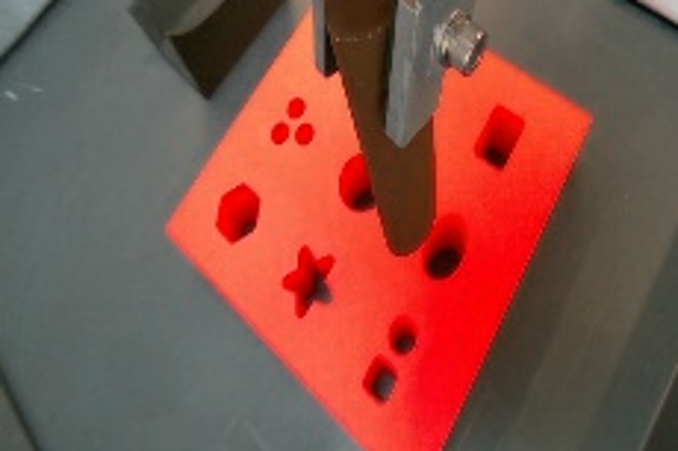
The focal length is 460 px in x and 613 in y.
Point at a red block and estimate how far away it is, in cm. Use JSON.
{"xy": [281, 219], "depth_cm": 33.9}
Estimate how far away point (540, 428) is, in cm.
31.1
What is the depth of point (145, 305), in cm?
38.8
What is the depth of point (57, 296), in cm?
40.5
